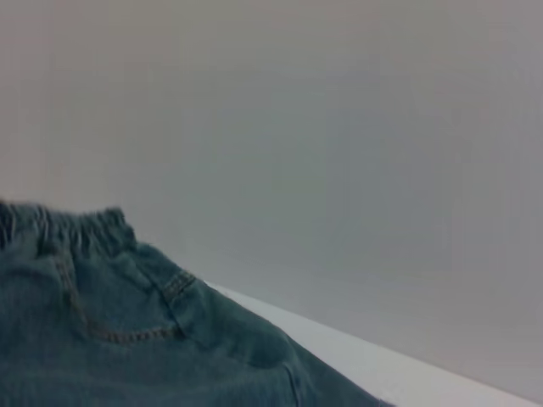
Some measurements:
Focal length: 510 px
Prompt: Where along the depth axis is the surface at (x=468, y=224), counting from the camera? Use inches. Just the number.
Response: 15.1

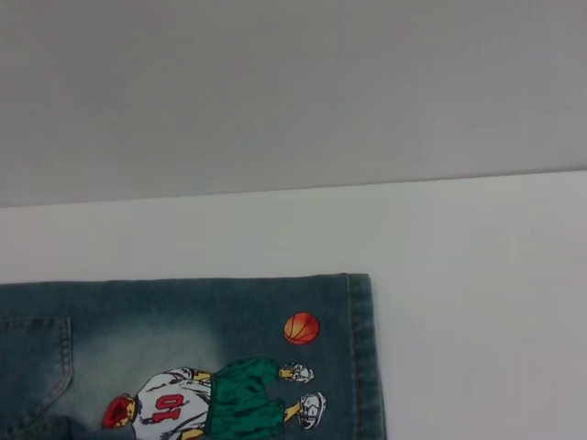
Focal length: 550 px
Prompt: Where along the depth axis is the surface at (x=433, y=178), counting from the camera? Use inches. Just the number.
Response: 19.6

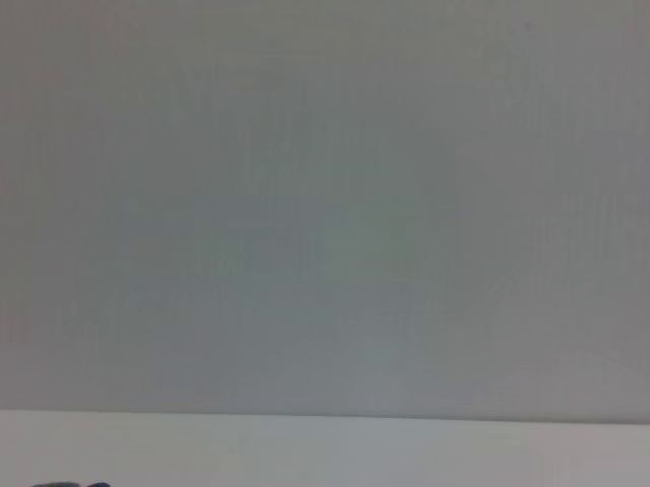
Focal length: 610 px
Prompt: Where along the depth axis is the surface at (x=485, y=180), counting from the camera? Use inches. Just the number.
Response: 15.4

